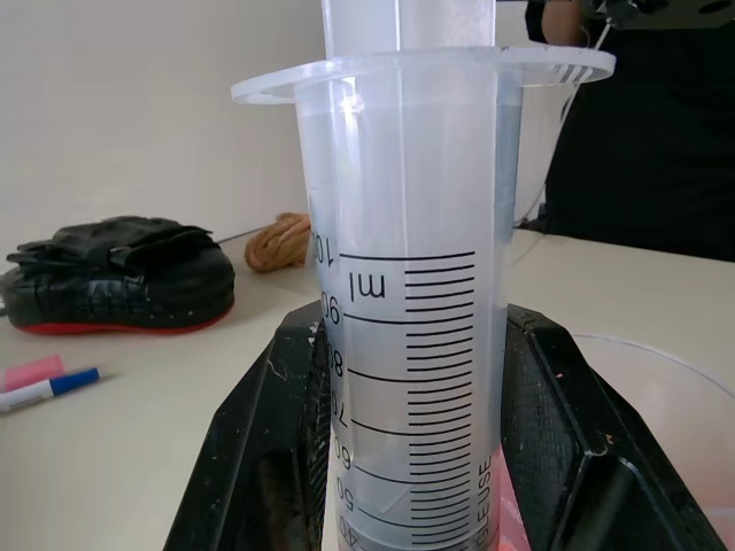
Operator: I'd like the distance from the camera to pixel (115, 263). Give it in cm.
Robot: 40.1 cm.
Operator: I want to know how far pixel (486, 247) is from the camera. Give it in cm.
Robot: 7.1 cm.
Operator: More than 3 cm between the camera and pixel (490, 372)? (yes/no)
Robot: Yes.
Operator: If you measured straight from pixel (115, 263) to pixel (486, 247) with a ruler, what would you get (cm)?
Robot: 40.8 cm.
